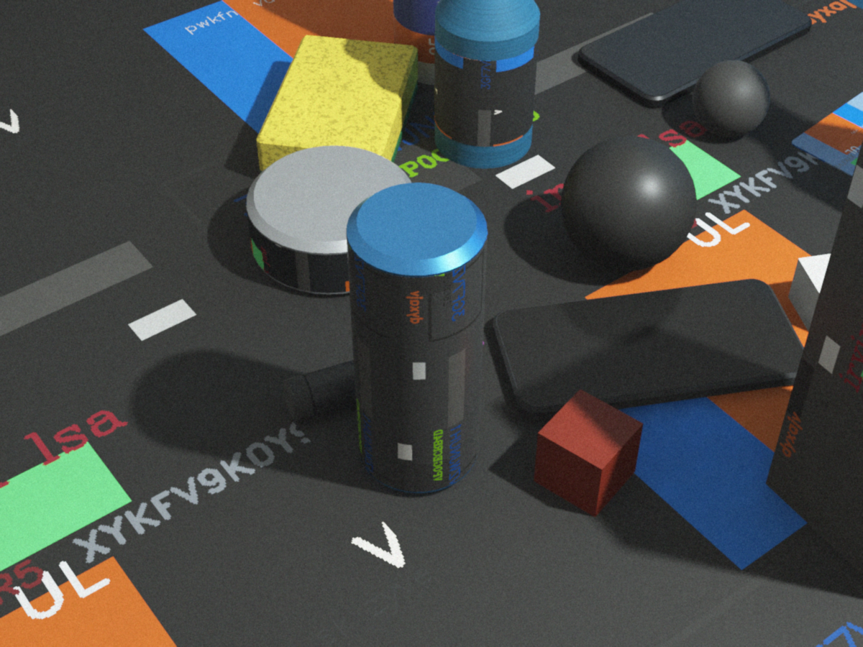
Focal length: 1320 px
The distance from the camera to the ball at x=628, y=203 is 24.7 inches.
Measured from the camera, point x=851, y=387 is 19.7 inches away.
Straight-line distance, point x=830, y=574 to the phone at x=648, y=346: 5.4 inches.
